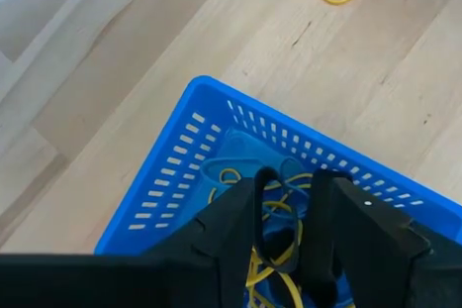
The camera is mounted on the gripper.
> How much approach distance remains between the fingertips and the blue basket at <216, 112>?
3.6 inches
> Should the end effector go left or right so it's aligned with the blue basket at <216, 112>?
left
